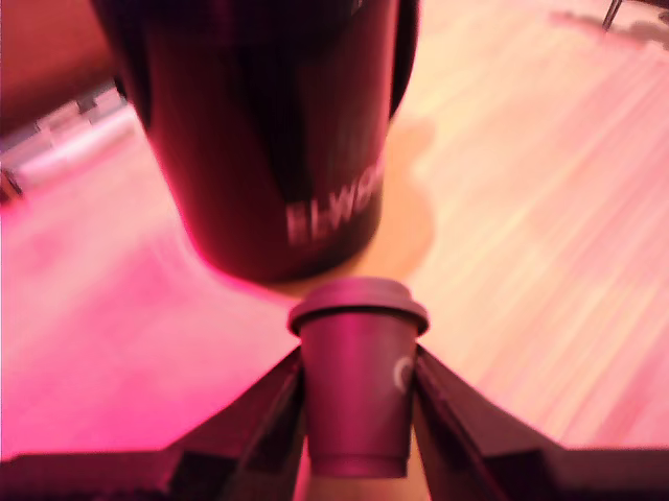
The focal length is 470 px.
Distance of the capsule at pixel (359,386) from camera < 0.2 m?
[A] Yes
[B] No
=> [A] Yes
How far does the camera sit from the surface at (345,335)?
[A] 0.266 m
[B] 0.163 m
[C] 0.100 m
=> [C] 0.100 m
